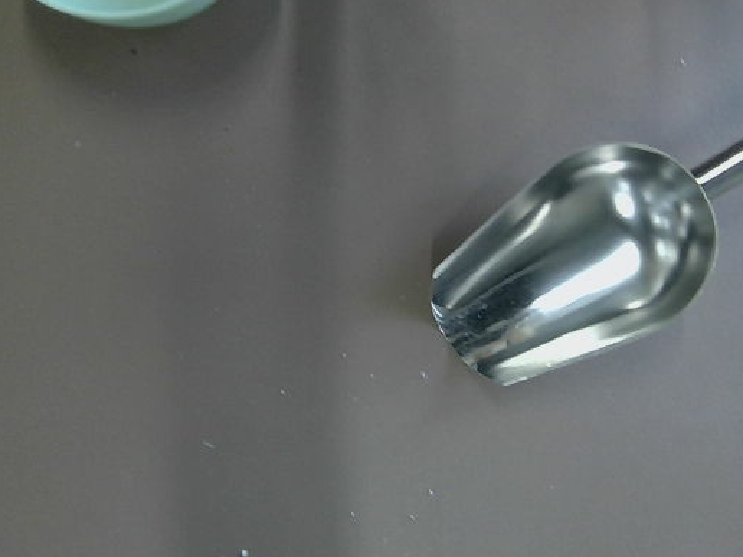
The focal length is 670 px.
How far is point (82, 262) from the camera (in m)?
0.350
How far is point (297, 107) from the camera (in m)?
0.358
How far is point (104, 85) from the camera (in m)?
0.354
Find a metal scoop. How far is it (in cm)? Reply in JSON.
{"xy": [602, 248], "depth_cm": 33.5}
